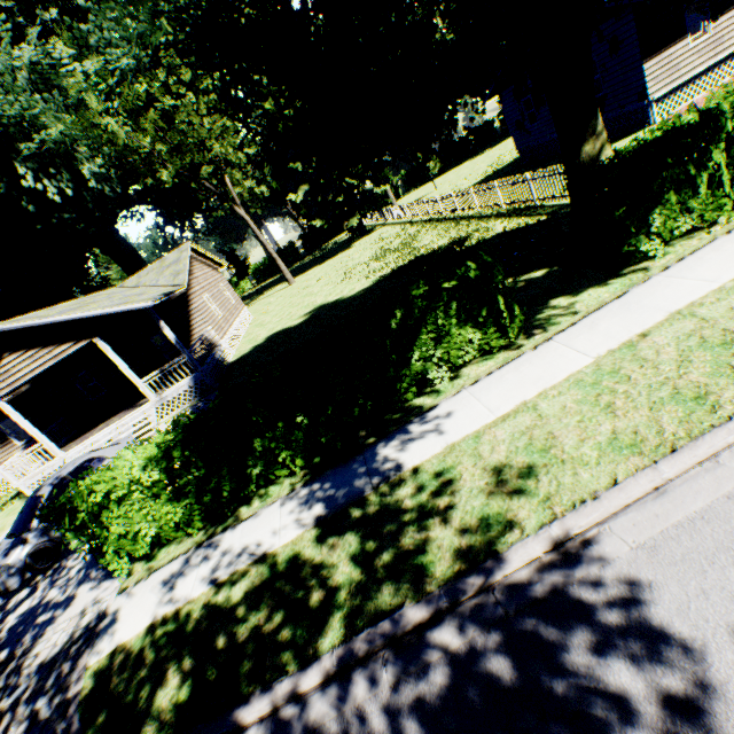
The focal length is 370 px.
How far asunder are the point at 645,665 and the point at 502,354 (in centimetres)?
514

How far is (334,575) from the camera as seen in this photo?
4.83m

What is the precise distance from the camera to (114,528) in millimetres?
6980

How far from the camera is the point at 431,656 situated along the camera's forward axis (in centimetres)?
359

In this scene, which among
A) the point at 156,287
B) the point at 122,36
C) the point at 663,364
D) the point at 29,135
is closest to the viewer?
the point at 663,364

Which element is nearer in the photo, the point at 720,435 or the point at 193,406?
the point at 720,435

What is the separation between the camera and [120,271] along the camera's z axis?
75.9m

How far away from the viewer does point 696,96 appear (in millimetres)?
15773

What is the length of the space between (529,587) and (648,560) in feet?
3.58

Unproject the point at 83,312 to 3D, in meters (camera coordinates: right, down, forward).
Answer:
(-11.04, -2.12, 14.27)

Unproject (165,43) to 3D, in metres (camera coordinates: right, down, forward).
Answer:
(-14.11, -22.72, 25.73)

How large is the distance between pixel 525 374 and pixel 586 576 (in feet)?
11.1

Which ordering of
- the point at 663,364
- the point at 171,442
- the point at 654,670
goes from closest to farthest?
the point at 654,670 → the point at 663,364 → the point at 171,442

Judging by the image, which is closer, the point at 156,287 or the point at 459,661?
the point at 459,661

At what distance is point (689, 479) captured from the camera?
146 inches

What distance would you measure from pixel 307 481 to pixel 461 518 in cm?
331

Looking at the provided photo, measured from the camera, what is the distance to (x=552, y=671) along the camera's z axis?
3.05 meters

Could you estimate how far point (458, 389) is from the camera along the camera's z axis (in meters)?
6.87

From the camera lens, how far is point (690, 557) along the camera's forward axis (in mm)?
3201

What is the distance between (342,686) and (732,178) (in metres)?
10.8

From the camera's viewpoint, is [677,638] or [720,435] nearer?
[677,638]

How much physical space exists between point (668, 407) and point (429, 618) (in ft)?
12.0

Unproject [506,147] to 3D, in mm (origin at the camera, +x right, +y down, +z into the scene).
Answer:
(15116, -23825, 39812)
